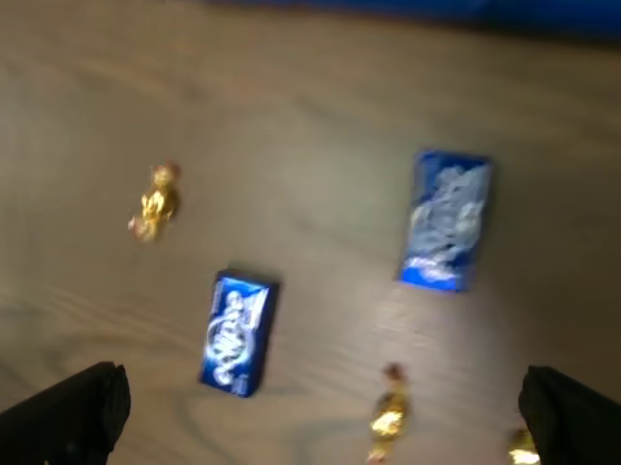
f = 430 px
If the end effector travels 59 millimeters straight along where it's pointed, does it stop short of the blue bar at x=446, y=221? yep
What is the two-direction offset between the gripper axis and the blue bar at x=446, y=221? You'd move 61 millimeters to the right and 28 millimeters down.
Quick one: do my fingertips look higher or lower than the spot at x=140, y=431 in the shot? In the shot, the fingertips appear higher than the spot at x=140, y=431.
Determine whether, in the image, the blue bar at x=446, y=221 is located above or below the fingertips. In the image, the blue bar at x=446, y=221 is above the fingertips.
